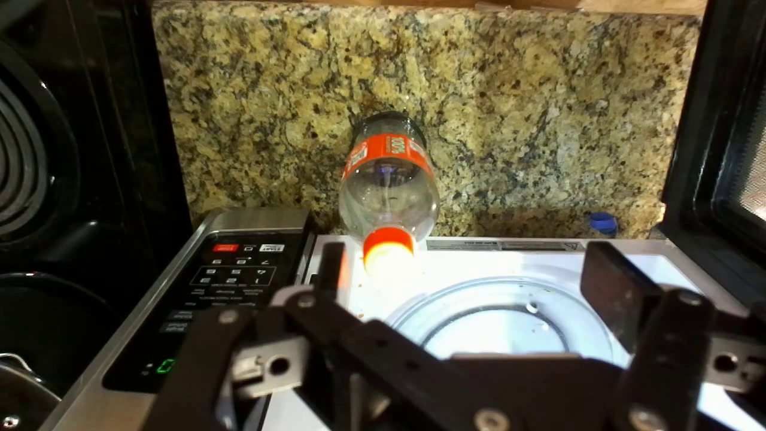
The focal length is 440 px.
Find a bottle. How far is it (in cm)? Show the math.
Pixel: (389, 193)
Opposite edges: (339, 203), (435, 179)
Span in pixels = √((435 - 339)² + (203 - 179)²) = 99 px
Real span ≈ 6.8 cm
Depth = focal length · real span / span in pixels = 440 · 6.8 / 99 = 30.2 cm
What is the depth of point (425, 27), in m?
0.39
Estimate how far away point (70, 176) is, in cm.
39.6
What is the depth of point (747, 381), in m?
0.11
